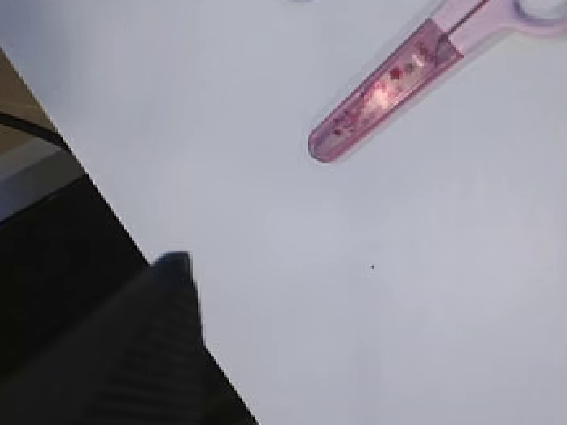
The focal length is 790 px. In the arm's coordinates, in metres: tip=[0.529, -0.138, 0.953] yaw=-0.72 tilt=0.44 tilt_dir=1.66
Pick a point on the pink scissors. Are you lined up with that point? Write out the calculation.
Pink scissors: at (480, 15)
Spot straight below the gripper: (535, 119)
Offset right in the image ≈ -0.020 m
Offset up in the image ≈ 0.035 m
Image right, in the arm's axes = (cos(yaw), sin(yaw)) = (cos(-0.72), sin(-0.72)) = (0.752, -0.659)
Image up, in the arm's axes = (-sin(yaw), cos(yaw)) = (0.659, 0.752)
Move = offset right · image right + offset up · image up = -0.020 · (0.752, -0.659) + 0.035 · (0.659, 0.752) = (0.008, 0.040) m
New position = tip + move = (0.529, -0.138) + (0.008, 0.040) = (0.537, -0.098) m
Length of the move = √(0.008² + 0.040²) = 0.041 m
Lined up (within 0.02 m)? 0.041 ≥ 0.02, so no
